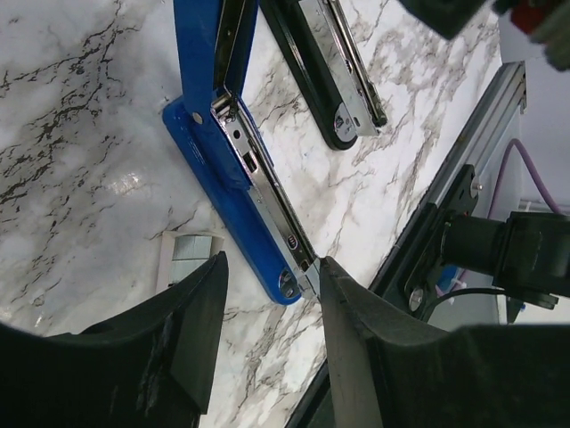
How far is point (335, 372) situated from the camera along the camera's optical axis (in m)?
0.092

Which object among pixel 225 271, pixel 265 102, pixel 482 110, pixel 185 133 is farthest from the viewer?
pixel 482 110

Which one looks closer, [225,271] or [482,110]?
[225,271]

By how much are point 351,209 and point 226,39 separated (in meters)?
0.191

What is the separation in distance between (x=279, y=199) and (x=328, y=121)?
0.079m

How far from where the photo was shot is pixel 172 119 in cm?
16.0

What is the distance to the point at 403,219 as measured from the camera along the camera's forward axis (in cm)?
35.6

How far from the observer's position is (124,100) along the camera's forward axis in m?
0.151

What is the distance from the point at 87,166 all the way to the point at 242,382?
0.169m

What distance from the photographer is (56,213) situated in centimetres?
14.1

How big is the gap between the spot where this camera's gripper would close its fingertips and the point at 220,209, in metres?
0.057

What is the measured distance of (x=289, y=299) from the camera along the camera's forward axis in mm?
238

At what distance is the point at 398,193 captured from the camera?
338 millimetres

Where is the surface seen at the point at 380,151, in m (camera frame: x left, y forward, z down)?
(-0.081, 0.302, -0.058)

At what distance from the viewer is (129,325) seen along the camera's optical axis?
0.073 meters

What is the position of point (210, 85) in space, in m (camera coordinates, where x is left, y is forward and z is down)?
(0.029, 0.131, -0.050)

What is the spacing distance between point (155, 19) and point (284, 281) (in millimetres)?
162

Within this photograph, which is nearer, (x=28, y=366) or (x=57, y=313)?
(x=28, y=366)

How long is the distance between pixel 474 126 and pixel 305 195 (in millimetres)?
318

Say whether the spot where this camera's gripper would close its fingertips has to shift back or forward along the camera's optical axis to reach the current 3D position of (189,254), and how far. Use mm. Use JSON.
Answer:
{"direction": "forward", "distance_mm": 32}

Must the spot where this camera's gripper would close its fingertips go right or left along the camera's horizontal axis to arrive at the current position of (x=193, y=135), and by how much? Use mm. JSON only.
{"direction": "left", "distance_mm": 38}

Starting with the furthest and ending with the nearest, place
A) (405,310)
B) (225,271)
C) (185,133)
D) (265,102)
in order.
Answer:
(405,310), (265,102), (185,133), (225,271)

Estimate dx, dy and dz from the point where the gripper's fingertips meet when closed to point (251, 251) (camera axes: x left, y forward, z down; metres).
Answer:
(0.015, 0.061, 0.001)

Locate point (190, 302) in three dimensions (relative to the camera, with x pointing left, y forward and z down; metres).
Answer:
(0.025, 0.091, 0.022)

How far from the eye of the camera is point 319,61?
0.214 m

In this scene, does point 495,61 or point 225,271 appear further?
point 495,61

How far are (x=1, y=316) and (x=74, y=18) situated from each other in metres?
0.119
